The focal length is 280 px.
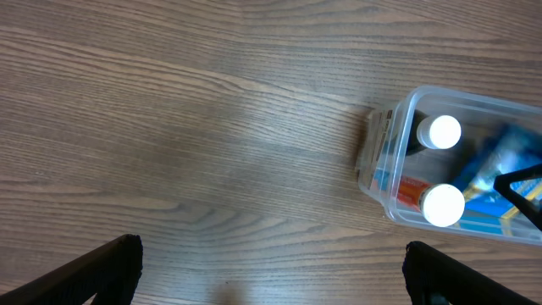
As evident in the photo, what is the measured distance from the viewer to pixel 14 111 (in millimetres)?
301

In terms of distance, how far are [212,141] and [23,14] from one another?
242 mm

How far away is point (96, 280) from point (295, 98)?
11.50 inches

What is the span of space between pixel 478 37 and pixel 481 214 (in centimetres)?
23.0

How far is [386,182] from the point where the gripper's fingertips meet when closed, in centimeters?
20.1

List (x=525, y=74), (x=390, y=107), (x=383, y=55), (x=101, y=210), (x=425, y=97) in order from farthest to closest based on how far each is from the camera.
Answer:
(x=525, y=74)
(x=383, y=55)
(x=101, y=210)
(x=390, y=107)
(x=425, y=97)

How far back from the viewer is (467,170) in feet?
1.165

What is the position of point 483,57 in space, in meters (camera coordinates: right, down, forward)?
(0.281, -0.128, 0.361)

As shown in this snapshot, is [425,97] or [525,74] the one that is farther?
[525,74]

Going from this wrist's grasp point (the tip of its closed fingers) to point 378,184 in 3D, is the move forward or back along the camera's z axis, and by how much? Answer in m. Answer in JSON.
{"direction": "forward", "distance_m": 0.184}

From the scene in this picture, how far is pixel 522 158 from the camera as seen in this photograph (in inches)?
12.70

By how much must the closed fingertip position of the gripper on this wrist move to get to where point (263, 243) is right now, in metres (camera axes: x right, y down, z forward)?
(-0.009, 0.079, 0.249)

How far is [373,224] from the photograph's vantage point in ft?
1.181

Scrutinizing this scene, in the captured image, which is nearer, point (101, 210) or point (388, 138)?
point (388, 138)

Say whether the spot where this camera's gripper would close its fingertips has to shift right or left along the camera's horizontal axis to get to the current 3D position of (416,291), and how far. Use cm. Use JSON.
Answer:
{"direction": "right", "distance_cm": 4.7}

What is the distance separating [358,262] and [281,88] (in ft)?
0.807

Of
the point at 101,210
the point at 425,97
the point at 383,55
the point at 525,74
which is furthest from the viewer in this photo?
the point at 525,74

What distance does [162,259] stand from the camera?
1.088ft

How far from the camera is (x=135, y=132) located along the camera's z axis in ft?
1.040

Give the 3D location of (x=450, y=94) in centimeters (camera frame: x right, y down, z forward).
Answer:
(16.5, -5.4, 25.2)

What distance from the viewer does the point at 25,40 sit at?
11.71 inches

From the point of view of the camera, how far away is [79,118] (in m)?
0.309

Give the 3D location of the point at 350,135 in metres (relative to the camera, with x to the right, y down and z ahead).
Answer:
(0.098, -0.022, 0.347)

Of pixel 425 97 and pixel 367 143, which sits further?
pixel 367 143

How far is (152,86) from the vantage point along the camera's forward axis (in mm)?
316

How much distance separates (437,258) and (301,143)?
10.47 inches

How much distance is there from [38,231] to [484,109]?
19.87 inches
